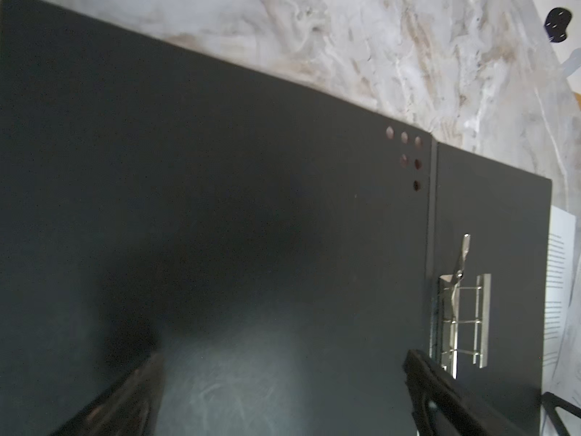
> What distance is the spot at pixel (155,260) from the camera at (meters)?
Looks like 0.101 meters.
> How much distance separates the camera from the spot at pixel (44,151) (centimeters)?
About 8.8 centimeters.
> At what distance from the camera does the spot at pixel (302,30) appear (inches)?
I'd estimate 5.7 inches.
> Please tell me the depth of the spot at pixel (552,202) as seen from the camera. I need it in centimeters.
It's roughly 32.8 centimeters from the lens.
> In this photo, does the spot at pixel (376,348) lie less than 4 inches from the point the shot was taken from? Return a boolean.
False
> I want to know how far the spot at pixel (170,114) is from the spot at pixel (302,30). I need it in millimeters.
I get 91 millimeters.
